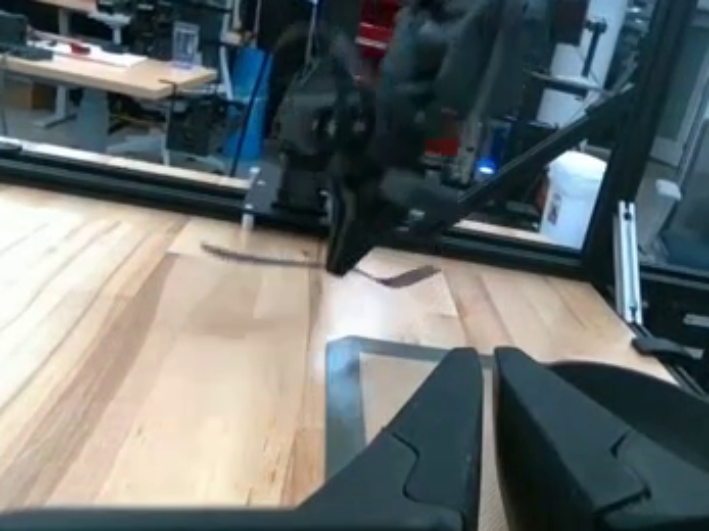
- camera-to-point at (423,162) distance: 460 mm
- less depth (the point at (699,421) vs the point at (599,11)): The point at (699,421)
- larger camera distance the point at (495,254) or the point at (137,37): The point at (137,37)
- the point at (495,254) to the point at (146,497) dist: 540 mm
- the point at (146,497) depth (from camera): 341 mm
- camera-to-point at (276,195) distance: 777 mm
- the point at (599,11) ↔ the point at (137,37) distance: 2908 mm
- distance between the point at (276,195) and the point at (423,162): 346 mm
